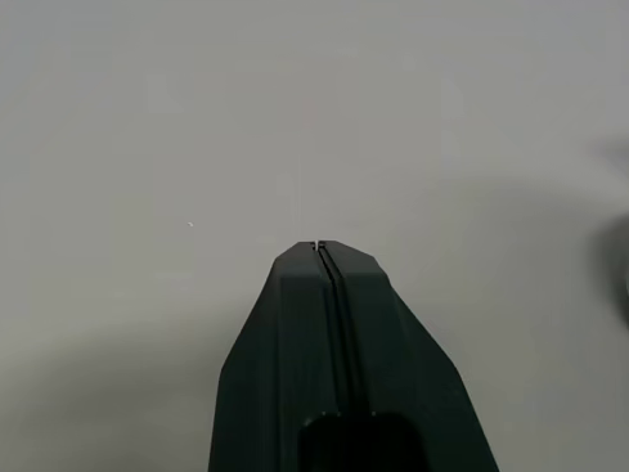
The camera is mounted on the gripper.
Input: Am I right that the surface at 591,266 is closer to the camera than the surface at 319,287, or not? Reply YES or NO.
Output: NO
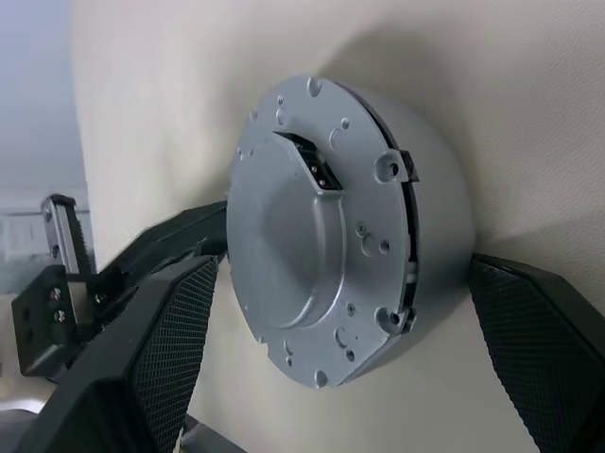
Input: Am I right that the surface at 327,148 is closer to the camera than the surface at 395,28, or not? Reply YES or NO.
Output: YES
